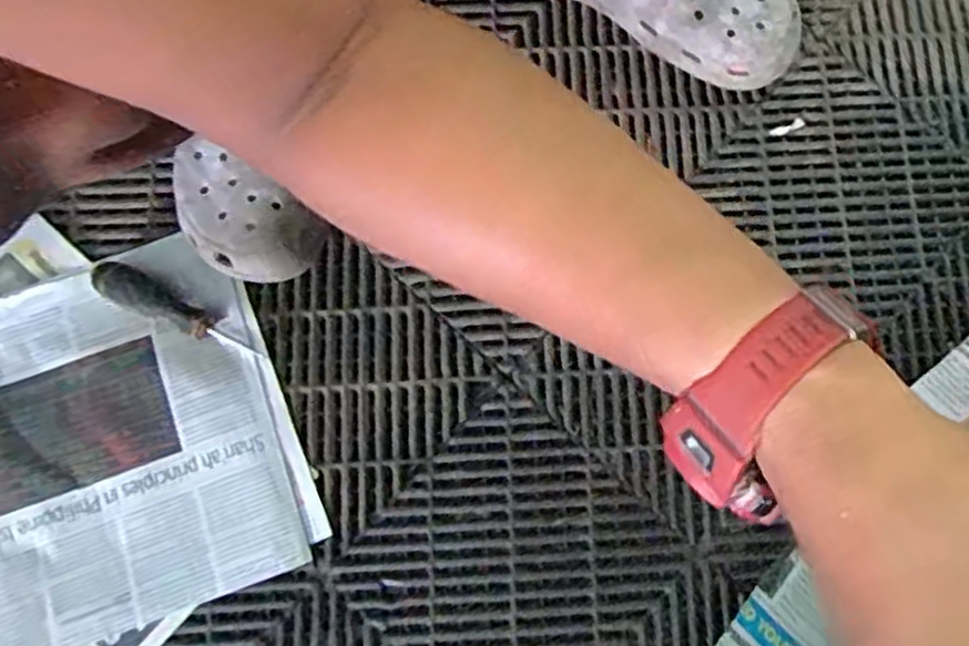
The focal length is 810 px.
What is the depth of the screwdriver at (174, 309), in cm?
64.7
